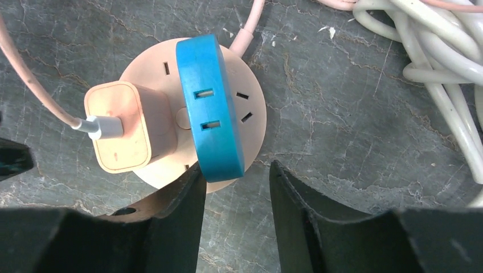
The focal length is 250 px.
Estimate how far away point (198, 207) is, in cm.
11.6
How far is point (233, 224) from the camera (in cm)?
18.9
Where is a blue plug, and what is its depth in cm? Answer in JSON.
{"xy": [201, 69], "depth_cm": 11.0}
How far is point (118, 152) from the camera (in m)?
0.116
